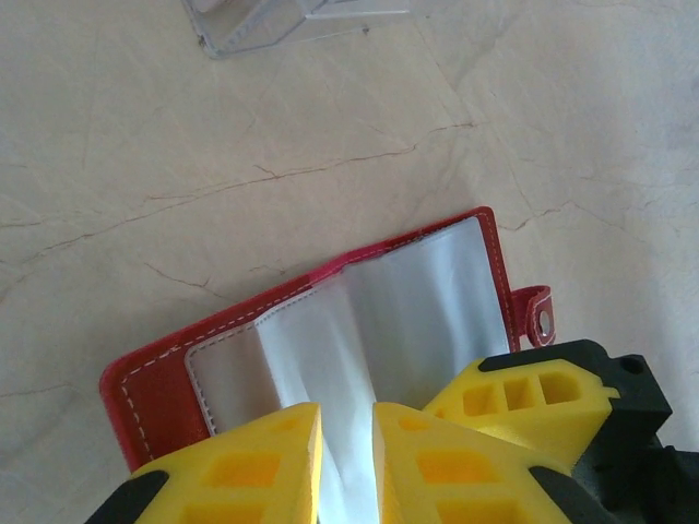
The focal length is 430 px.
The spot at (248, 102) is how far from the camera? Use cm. About 12.7 centimeters from the camera.
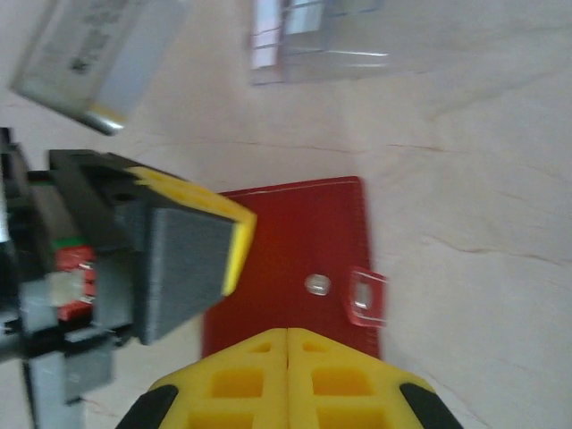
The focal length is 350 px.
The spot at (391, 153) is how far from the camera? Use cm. About 18.3 centimeters from the camera.
